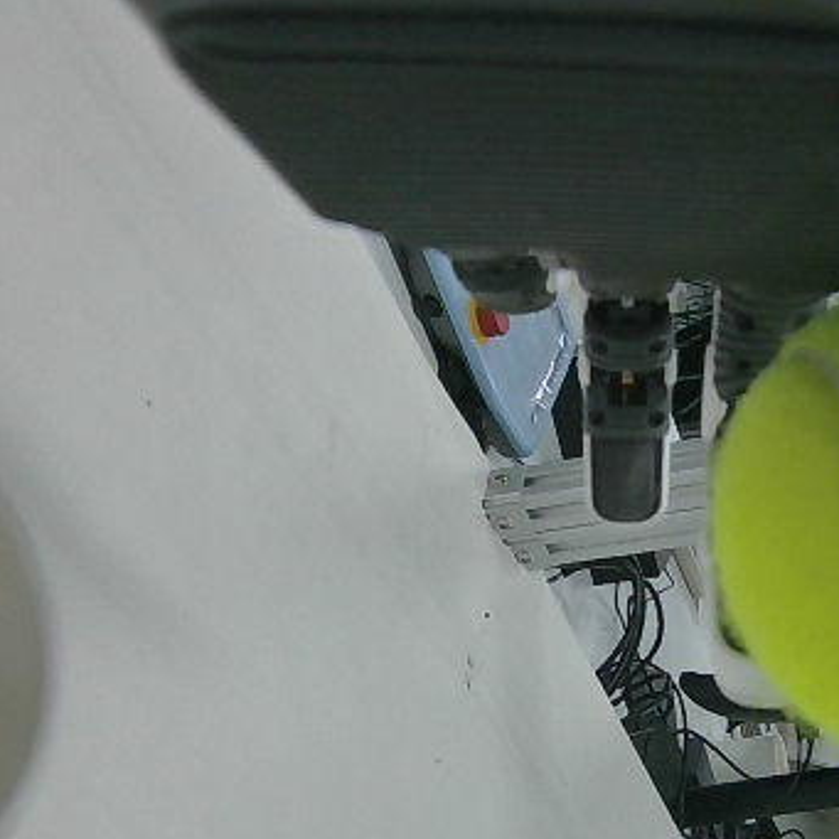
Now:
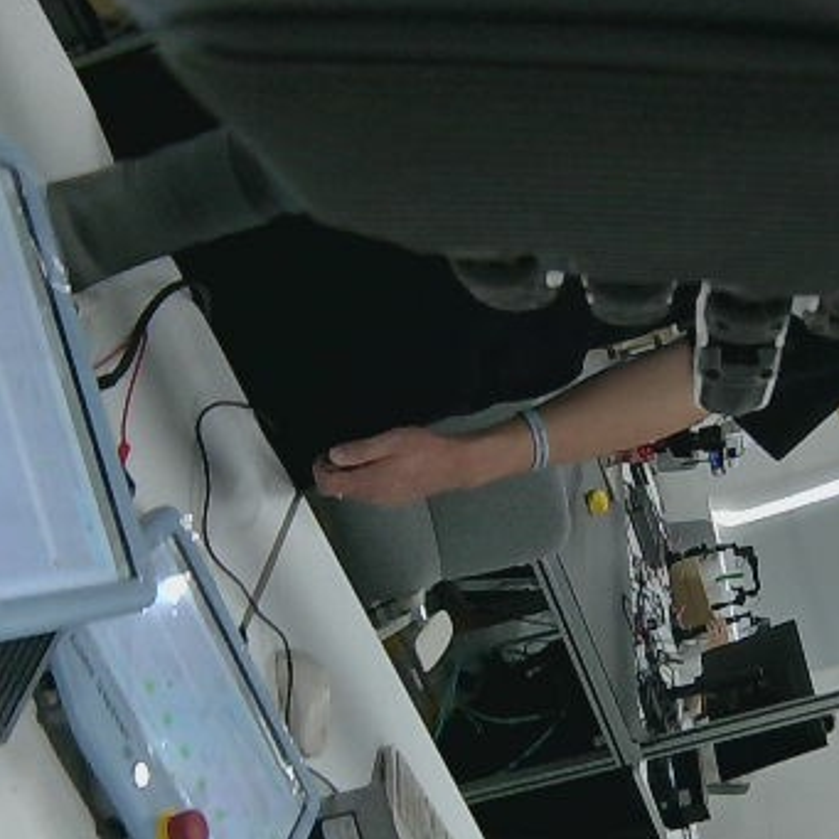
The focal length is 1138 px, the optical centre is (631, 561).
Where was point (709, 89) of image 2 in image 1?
on the gripper
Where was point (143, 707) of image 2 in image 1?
hidden
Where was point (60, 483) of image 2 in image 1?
out of view
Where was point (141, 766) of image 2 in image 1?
hidden
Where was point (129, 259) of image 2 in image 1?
out of view
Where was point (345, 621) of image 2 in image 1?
hidden
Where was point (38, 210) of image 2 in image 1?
out of view
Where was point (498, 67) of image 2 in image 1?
on the gripper
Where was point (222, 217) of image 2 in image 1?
out of view
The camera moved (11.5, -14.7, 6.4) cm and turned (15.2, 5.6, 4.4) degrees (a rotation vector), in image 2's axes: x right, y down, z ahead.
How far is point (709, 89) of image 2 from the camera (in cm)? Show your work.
Match in image 1: it moves with the camera, so can't triangulate
Depth ≈ 7.8 cm
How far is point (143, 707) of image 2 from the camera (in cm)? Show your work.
Match in image 1: hidden, so can't triangulate
Depth ≈ 67.5 cm
